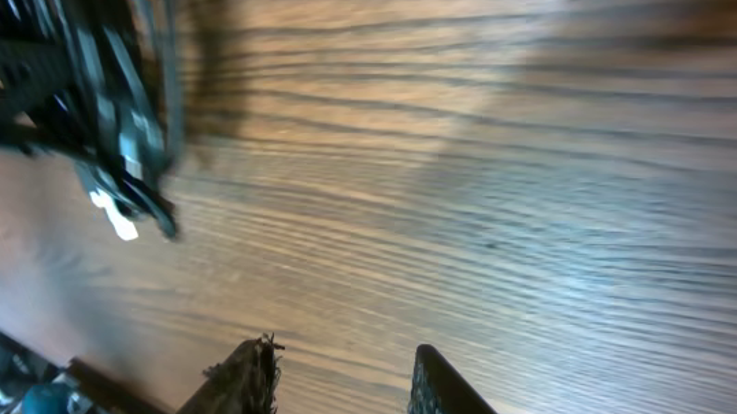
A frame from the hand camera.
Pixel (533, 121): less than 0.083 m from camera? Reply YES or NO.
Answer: NO
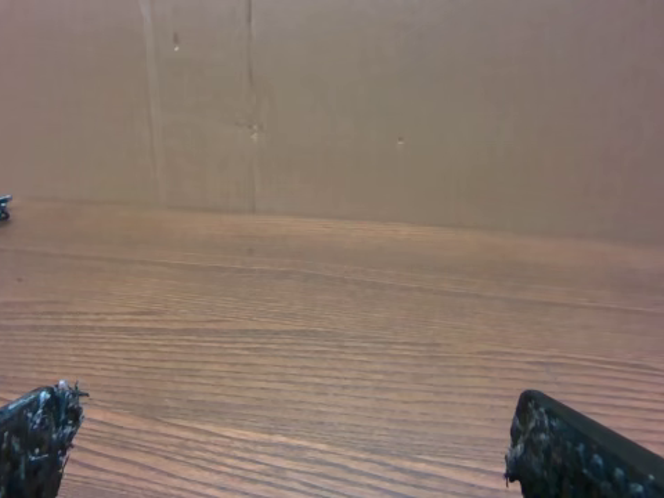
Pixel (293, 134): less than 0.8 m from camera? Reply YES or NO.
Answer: YES
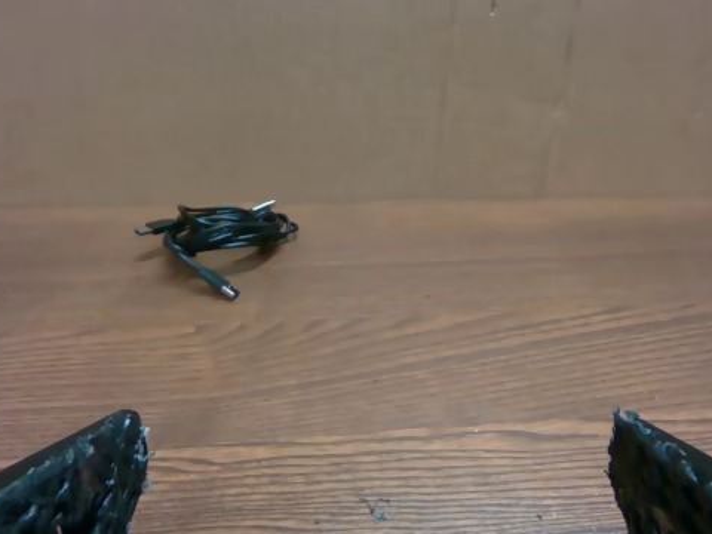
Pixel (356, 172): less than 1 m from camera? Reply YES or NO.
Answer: YES
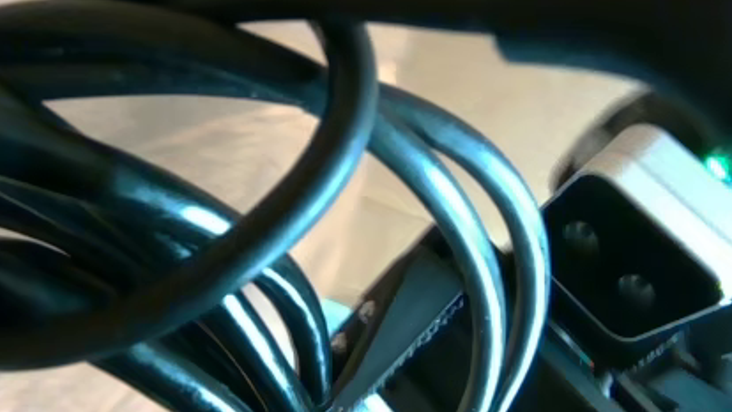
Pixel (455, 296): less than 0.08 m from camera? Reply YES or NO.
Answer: NO
